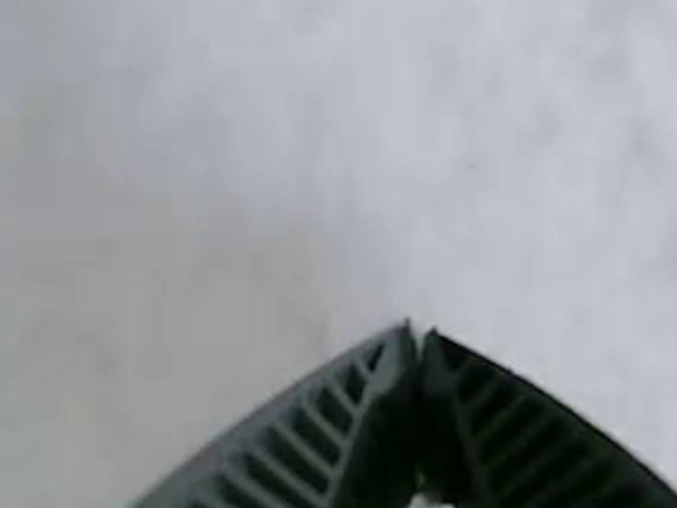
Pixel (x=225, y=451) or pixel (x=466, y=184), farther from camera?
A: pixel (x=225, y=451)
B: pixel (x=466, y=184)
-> B
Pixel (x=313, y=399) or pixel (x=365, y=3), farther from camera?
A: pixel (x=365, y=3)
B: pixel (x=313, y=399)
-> A
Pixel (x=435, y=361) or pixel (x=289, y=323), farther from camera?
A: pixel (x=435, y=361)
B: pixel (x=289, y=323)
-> B
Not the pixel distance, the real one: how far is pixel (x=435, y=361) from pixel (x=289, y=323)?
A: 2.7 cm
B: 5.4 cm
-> B
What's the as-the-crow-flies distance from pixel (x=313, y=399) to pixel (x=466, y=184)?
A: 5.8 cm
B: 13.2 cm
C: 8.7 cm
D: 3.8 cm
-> A
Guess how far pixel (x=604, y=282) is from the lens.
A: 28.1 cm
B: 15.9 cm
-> B
